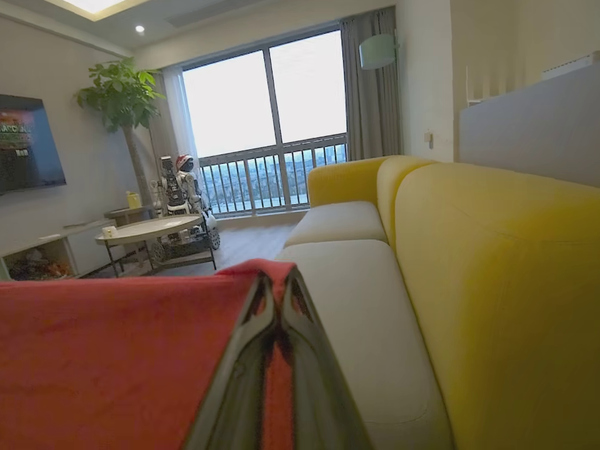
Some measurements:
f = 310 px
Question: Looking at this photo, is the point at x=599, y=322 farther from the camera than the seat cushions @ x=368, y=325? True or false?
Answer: false

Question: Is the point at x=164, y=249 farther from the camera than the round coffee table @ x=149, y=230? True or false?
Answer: true

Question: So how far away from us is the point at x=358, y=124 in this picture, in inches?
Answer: 139.5 in

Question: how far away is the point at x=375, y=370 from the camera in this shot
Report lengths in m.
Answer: 0.613 m

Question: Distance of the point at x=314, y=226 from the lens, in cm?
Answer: 192.2 cm

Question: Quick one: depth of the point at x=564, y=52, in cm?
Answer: 113.6 cm

